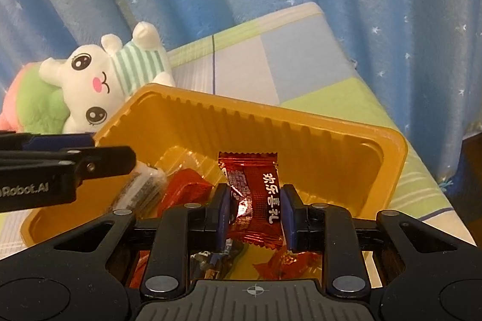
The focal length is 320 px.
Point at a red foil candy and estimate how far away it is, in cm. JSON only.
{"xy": [252, 173], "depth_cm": 14.8}
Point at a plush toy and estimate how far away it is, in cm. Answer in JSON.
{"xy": [95, 79], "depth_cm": 38.1}
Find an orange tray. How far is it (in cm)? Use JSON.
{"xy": [337, 162], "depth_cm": 21.0}
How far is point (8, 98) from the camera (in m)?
0.387
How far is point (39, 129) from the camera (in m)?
0.385
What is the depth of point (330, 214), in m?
0.090
